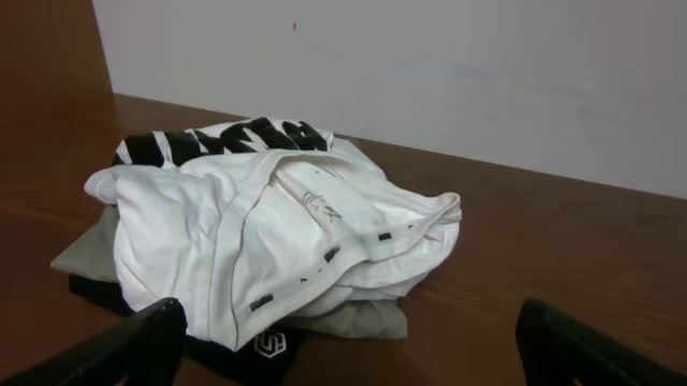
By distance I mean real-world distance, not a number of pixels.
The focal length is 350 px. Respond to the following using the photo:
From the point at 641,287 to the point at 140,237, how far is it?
0.48m

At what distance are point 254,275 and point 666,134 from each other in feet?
2.17

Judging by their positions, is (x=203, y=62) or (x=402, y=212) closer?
(x=402, y=212)

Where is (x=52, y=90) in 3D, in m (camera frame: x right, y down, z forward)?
(-0.480, -0.168, 0.563)

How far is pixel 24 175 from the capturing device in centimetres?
41.1

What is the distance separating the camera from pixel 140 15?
0.59 m

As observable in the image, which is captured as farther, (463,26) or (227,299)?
(463,26)

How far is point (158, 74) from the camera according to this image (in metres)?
0.64

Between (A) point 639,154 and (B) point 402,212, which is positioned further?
(A) point 639,154

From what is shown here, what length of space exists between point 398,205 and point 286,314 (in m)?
0.12

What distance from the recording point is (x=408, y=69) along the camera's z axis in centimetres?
55.9

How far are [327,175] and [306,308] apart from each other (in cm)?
9.8

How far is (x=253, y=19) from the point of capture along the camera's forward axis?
565 millimetres

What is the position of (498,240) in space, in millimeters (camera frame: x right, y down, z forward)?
(183, 57, 417)

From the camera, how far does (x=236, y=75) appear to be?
2.020 feet

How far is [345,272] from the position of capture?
0.22 m

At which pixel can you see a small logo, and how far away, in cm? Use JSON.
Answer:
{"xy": [263, 345], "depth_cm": 23.7}

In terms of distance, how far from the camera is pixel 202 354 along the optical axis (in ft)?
0.78
